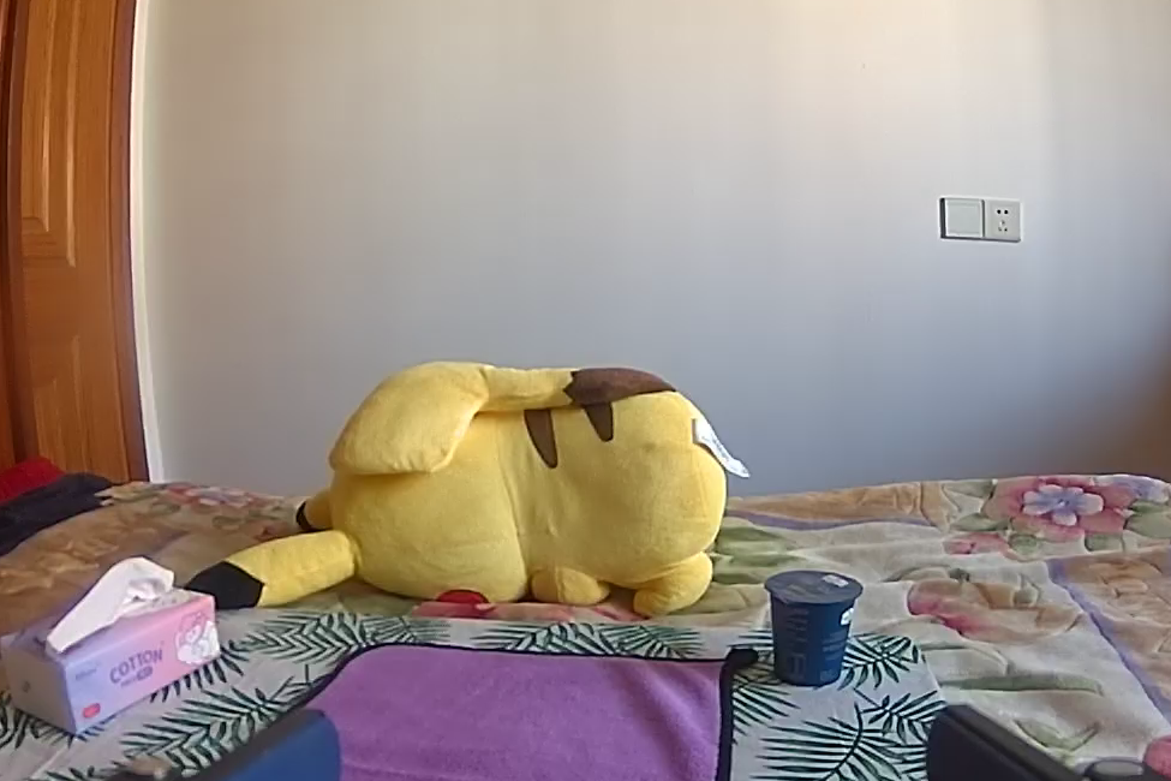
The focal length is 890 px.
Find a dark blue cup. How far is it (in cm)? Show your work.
Pixel: (810, 598)
Edges: (814, 571), (814, 685)
Size in the image = 685 - 571 = 114 px
Real size ≈ 7.8 cm
Distance from the camera = focal length * real size / size in the image = 890 * 7.8 / 114 = 60.9 cm
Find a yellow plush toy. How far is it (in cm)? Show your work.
Pixel: (562, 484)
Edges: (466, 589), (470, 364)
Size in the image = sqrt((470 - 466)^2 + (589 - 364)^2) = 225 px
Real size ≈ 21.0 cm
Distance from the camera = focal length * real size / size in the image = 890 * 21.0 / 225 = 83.1 cm
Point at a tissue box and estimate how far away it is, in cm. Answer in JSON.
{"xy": [76, 685], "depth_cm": 48.1}
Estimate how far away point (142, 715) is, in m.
0.519
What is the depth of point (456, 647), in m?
0.654
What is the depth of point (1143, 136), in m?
1.511
